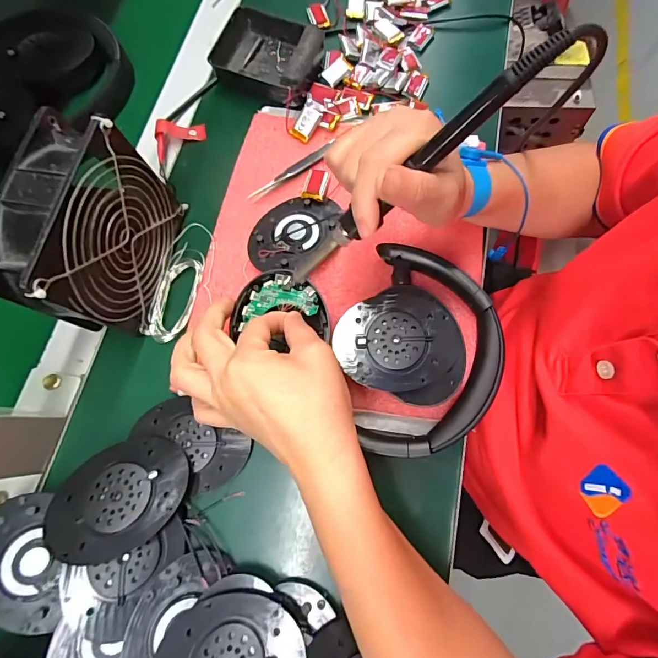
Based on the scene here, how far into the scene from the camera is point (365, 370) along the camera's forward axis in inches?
11.27

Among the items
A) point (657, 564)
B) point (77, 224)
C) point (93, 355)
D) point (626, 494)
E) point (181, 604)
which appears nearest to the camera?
point (657, 564)

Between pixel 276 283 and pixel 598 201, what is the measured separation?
28.4 cm

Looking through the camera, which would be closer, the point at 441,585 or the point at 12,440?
the point at 441,585

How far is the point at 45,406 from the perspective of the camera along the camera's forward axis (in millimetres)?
344

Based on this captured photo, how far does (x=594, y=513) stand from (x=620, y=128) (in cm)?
29.6

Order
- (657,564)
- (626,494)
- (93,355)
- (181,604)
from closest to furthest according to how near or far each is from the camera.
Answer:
(657,564) < (626,494) < (181,604) < (93,355)

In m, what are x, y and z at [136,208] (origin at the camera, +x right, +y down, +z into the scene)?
(-0.137, -0.090, 0.309)

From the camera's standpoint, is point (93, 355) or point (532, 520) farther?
point (93, 355)

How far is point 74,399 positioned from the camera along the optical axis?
1.129ft

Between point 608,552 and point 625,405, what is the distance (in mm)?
80

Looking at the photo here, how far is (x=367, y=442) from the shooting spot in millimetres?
290

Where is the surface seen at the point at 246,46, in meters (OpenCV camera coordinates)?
(-0.085, -0.299, 0.417)

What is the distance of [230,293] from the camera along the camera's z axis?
0.347m

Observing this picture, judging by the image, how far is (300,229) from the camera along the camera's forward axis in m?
0.344

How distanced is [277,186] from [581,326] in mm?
274

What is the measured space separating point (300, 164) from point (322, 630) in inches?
13.90

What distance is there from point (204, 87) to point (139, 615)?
441 mm

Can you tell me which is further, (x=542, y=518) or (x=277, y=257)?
(x=277, y=257)

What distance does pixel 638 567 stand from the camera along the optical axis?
197 millimetres

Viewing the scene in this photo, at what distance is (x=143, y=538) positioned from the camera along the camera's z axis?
29.9cm

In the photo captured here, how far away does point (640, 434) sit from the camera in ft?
0.691

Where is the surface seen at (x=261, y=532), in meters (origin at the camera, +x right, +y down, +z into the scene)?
(-0.045, 0.143, 0.314)
